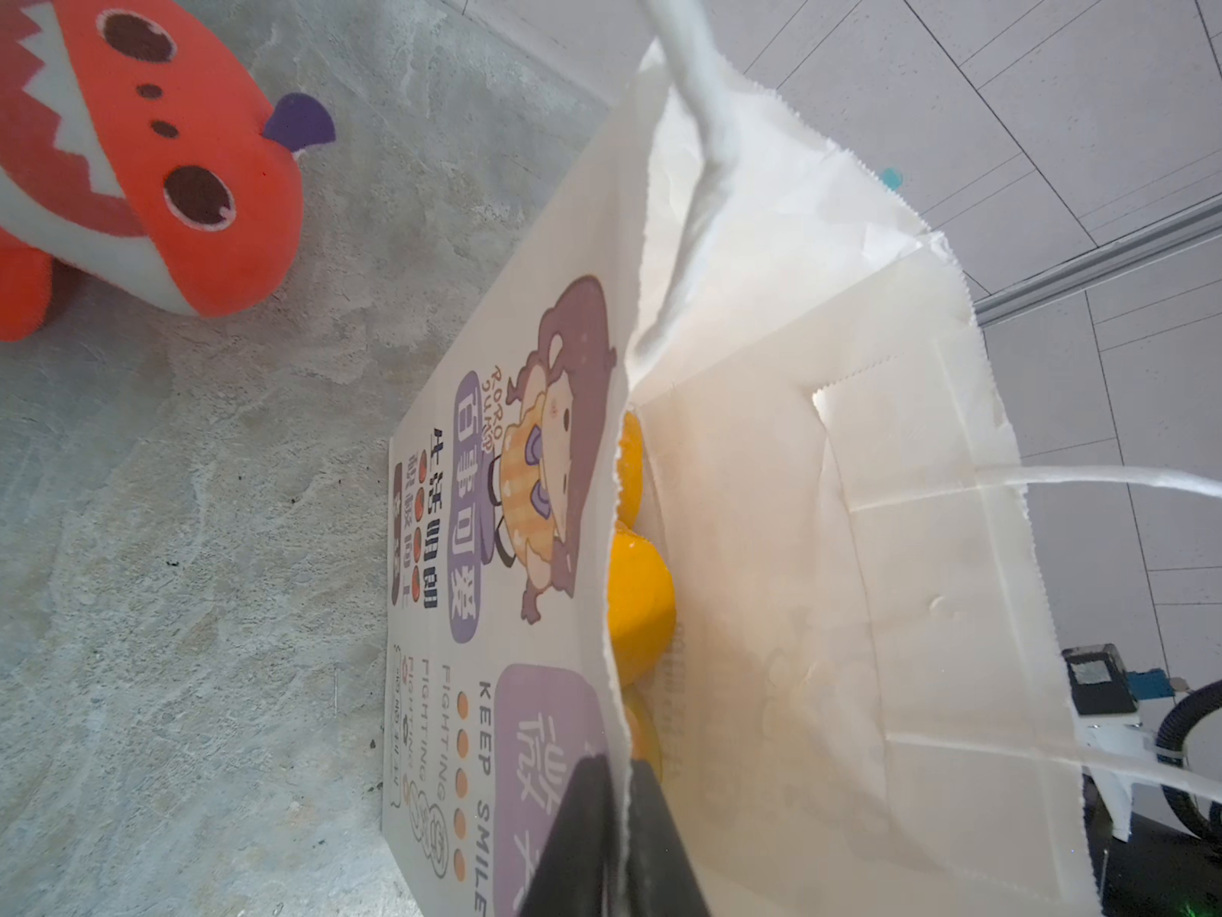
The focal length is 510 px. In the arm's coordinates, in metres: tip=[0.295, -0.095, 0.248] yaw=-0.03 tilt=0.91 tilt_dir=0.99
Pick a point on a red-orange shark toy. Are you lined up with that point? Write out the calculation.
Red-orange shark toy: at (98, 158)
Where the gripper would land, going straight down: (526, 737)
Offset right in the image ≈ -0.130 m
Offset up in the image ≈ 0.183 m
Image right, in the arm's axes = (cos(yaw), sin(yaw)) = (cos(-0.03), sin(-0.03)) = (1.000, -0.030)
Image up, in the arm's axes = (-sin(yaw), cos(yaw)) = (0.030, 1.000)
Move = offset right × image right + offset up × image up = -0.130 × (1.000, -0.030) + 0.183 × (0.030, 1.000) = (-0.125, 0.187) m
Target = tip + move = (0.295, -0.095) + (-0.125, 0.187) = (0.170, 0.092) m
Distance to move = √((-0.125)² + 0.187²) = 0.225 m
Lined up (within 0.02 m)? 0.225 ≥ 0.02, so no
